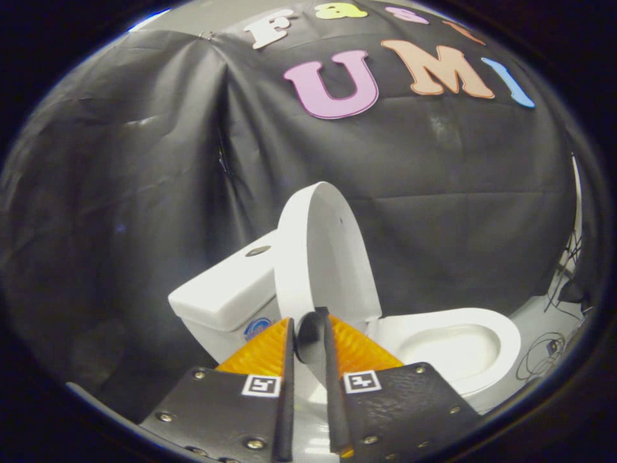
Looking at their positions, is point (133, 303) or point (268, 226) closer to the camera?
point (133, 303)

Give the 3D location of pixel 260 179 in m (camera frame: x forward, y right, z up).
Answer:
(0.630, -0.149, 0.186)

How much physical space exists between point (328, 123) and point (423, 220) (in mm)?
476

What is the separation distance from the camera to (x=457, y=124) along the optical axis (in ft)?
1.49

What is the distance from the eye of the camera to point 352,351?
9.2 centimetres

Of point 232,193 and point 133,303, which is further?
point 232,193

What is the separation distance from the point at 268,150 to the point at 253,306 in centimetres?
63.1

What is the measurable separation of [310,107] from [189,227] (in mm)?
579

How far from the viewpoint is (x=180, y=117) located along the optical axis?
1.474 feet

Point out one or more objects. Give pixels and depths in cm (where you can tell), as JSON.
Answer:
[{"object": "tank", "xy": [225, 292], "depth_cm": 18.8}, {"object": "white toilet lid", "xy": [323, 257]}, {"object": "flush button", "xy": [258, 251]}]

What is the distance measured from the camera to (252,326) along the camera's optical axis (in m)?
0.19

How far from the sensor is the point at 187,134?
0.47 meters

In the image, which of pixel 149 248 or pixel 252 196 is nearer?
pixel 149 248

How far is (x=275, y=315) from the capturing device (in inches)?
8.45

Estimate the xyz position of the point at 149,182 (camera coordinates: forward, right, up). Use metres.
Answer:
(0.411, -0.402, 0.147)

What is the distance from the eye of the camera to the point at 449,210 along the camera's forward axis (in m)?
0.56

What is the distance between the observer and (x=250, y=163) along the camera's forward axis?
2.021ft

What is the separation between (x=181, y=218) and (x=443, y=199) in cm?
75.3
